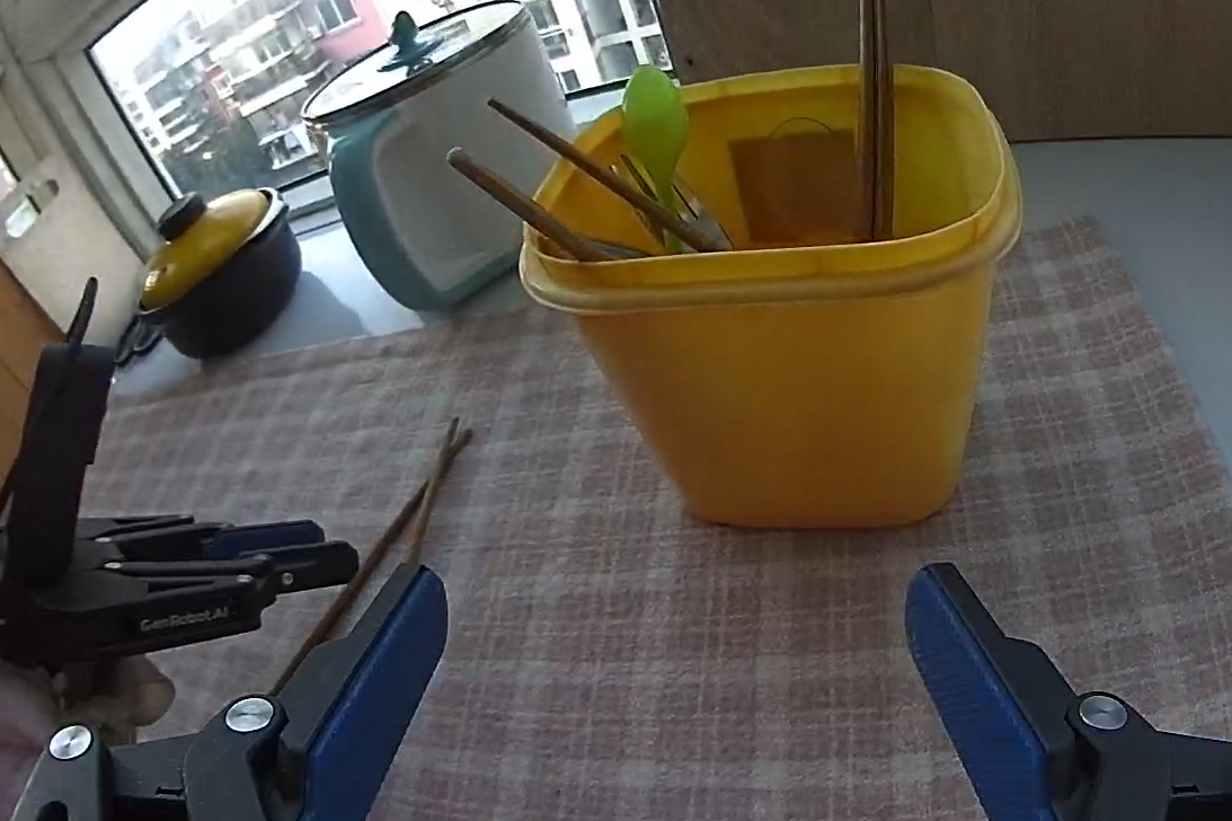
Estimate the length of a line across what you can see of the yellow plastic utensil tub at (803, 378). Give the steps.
True span: about 12.3 cm
Edges: (530, 296), (990, 296)
Apparent span = 990 - 530 = 460 px
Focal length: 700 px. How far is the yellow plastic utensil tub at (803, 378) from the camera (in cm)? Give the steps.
Depth = focal length * true span / apparent span = 700 * 12.3 / 460 = 18.7 cm
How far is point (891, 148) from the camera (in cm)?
21.9
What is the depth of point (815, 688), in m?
0.221
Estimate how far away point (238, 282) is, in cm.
46.6
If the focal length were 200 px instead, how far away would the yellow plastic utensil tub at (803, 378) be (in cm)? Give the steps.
Depth = focal length * true span / apparent span = 200 * 12.3 / 460 = 5.3 cm
